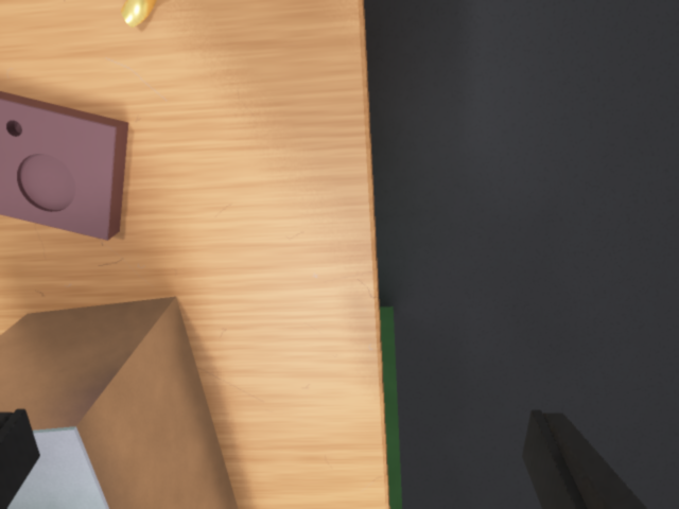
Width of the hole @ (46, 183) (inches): 1.2
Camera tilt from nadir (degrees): 22
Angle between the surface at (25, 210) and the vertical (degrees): 90
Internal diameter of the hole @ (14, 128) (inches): 0.3
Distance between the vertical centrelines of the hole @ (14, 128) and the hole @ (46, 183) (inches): 1.2
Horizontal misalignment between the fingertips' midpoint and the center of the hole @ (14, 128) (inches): 6.5
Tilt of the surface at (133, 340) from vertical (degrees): 0
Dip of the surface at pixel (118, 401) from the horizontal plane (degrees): 90
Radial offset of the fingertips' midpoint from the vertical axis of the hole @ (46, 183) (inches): 6.1
